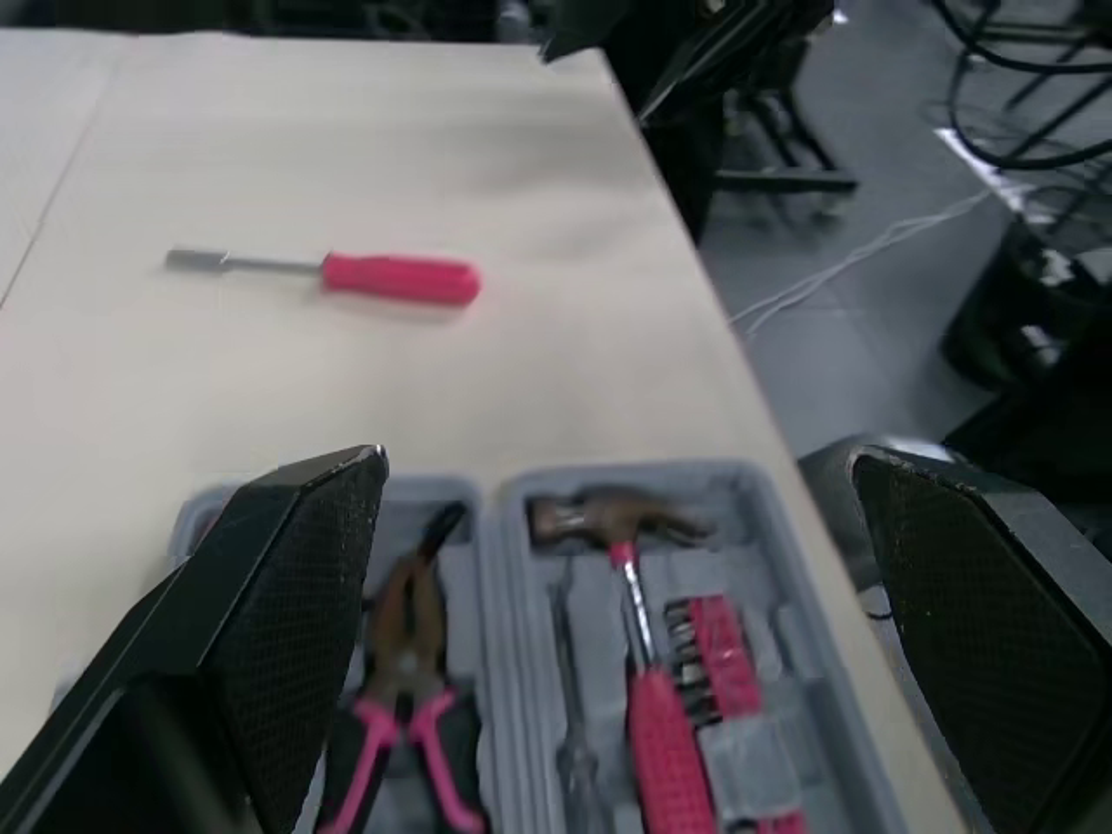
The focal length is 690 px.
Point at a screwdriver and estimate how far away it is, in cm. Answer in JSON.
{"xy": [391, 277], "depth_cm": 37.4}
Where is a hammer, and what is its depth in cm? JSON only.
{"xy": [608, 516], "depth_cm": 28.6}
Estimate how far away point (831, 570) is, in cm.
29.7
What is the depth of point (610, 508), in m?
0.289
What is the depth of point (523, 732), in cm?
23.1
